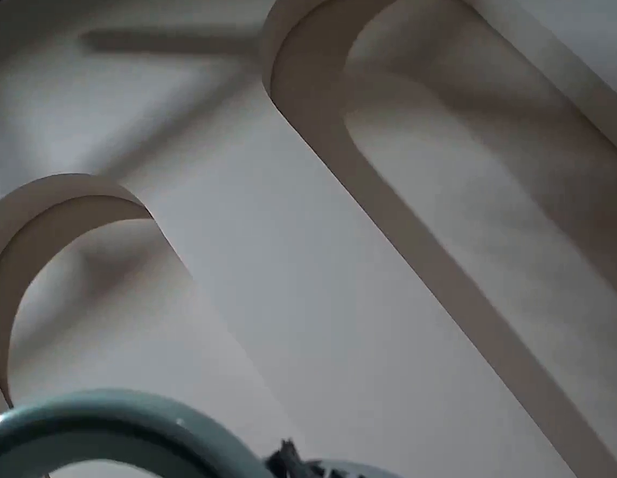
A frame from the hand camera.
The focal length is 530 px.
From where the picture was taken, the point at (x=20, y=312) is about 1.7 metres away.
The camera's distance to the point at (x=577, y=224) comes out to 1.6 metres.
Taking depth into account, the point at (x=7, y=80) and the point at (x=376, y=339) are 1.6 metres apart.
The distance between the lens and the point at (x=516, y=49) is 1.8 metres.
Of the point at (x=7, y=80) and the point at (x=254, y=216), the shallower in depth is the point at (x=254, y=216).
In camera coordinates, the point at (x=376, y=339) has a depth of 1.3 metres.
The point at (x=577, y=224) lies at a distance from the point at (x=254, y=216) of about 1.0 metres.
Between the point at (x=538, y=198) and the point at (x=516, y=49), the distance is 0.5 metres.
